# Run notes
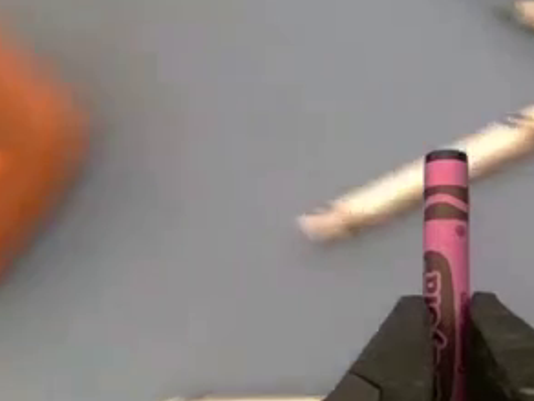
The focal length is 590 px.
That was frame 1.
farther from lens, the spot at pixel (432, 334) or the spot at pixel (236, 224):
The spot at pixel (236, 224)
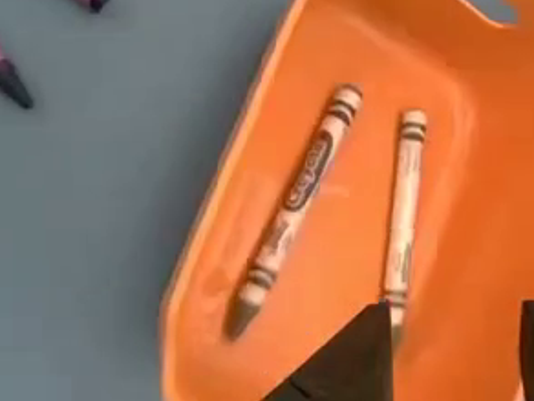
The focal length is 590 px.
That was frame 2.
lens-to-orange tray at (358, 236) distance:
21.0 centimetres
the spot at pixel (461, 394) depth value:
18.2 centimetres
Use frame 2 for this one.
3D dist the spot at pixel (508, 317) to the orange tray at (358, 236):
5.9 centimetres
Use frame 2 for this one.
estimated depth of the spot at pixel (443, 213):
22.0 centimetres
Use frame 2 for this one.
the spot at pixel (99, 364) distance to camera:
18.4 centimetres
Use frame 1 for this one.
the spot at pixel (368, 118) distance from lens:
19.1 centimetres
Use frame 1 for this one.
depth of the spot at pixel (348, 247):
17.9 centimetres
